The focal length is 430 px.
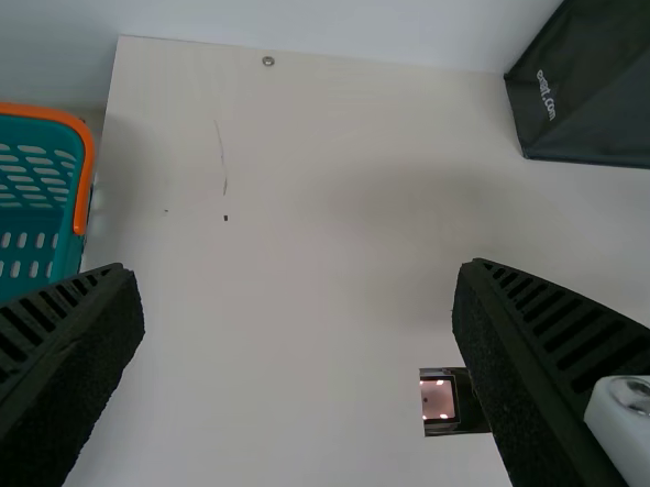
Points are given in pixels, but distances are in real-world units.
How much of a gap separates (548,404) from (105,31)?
22.00 inches

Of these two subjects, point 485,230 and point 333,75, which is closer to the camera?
point 485,230

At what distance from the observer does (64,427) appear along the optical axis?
8.1cm

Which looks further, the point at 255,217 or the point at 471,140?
the point at 471,140

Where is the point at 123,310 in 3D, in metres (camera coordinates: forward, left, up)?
(0.105, 0.049, -0.016)

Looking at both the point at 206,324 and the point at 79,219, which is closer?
the point at 79,219

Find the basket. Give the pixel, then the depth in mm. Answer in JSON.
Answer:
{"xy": [84, 161], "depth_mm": 360}

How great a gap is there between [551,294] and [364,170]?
15.84 inches

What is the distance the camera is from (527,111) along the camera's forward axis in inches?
20.93

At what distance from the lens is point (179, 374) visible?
37.5 cm

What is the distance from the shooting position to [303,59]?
52.0 cm

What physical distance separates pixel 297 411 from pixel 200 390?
87 mm

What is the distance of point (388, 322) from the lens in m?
0.426

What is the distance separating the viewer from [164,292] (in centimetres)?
39.7

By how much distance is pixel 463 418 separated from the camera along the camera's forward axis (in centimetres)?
40.6

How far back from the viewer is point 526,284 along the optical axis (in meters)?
0.098

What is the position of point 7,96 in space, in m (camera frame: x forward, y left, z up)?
(0.552, 0.413, 0.192)

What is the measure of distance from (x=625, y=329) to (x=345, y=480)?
34.9cm
